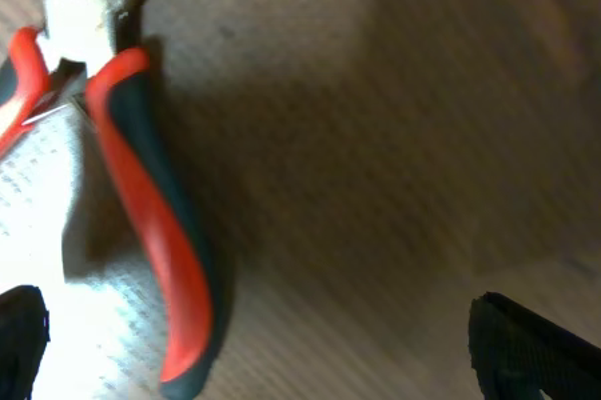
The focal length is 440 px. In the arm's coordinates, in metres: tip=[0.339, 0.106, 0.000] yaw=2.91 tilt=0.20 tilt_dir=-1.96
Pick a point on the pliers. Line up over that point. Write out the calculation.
Pliers: at (91, 6)
Where the gripper would land: (254, 285)
Gap right in the image ≈ -0.031 m
Gap up in the image ≈ 0.065 m
Image right, in the arm's axes = (cos(yaw), sin(yaw)) = (cos(2.91), sin(2.91)) = (-0.973, 0.230)
Image up, in the arm's axes = (-sin(yaw), cos(yaw)) = (-0.230, -0.973)
Move = gap right × image right + gap up × image up = -0.031 × (-0.973, 0.230) + 0.065 × (-0.230, -0.973) = (0.015, -0.070) m
New position = tip + move = (0.339, 0.106) + (0.015, -0.070) = (0.354, 0.036) m
Length of the move = √(0.015² + (-0.070)²) = 0.072 m
Already lined up (within 0.02 m)? 0.072 ≥ 0.02, so no
